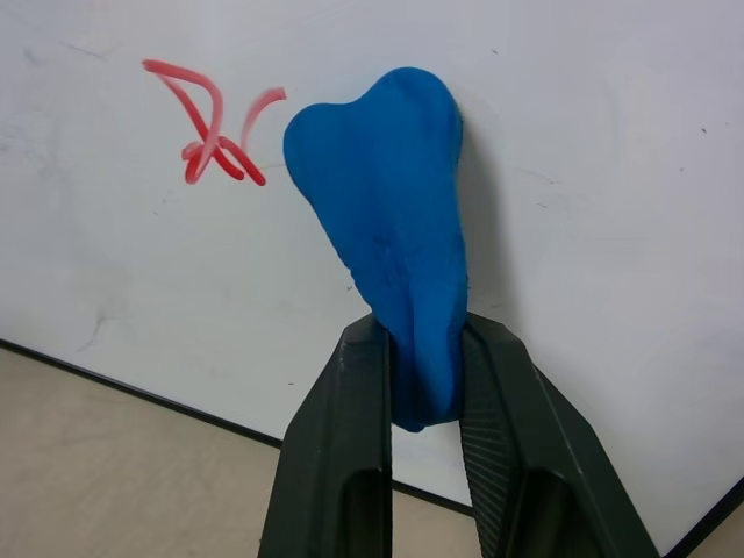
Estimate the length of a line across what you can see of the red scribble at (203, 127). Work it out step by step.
Real size ≈ 2.5 cm
Opposite edges: (191, 182), (213, 82)
Apparent size = √((213 - 191)² + (182 - 82)²) = 102 px
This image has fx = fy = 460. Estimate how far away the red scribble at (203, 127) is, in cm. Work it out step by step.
Distance from the camera = focal length · real size / apparent size = 460 · 2.5 / 102 = 11.3 cm
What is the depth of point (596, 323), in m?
0.106
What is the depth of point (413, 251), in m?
0.087
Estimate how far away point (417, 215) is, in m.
0.087
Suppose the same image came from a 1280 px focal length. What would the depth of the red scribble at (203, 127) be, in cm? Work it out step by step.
Distance from the camera = focal length · real size / apparent size = 1280 · 2.5 / 102 = 31.4 cm
